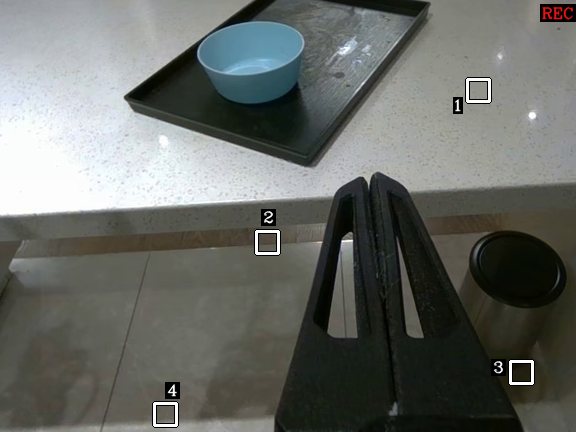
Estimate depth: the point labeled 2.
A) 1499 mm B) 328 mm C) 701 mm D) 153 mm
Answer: A) 1499 mm
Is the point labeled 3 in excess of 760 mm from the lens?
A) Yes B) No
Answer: A) Yes
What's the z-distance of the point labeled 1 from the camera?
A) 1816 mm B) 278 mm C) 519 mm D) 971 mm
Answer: C) 519 mm
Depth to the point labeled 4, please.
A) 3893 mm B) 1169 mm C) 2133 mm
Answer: B) 1169 mm
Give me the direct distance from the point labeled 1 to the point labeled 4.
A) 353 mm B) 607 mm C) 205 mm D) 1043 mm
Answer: D) 1043 mm
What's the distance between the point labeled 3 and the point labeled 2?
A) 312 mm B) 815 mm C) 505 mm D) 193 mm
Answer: B) 815 mm
